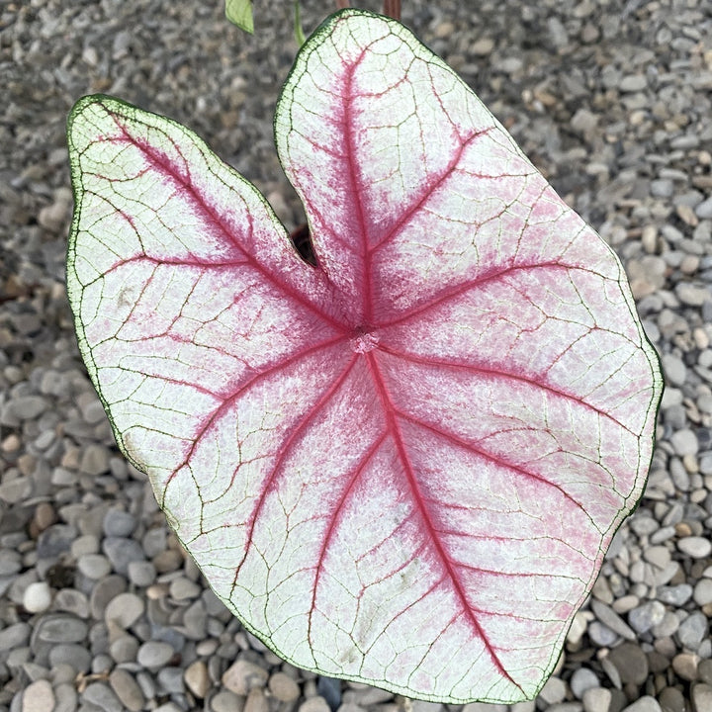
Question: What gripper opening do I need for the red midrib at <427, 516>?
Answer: 0.3 centimeters

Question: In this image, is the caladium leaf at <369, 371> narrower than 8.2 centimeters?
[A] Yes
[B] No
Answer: [B]

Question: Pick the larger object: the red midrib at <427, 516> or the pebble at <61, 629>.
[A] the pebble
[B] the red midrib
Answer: [B]

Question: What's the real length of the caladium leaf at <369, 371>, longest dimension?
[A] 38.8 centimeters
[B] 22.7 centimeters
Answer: [B]

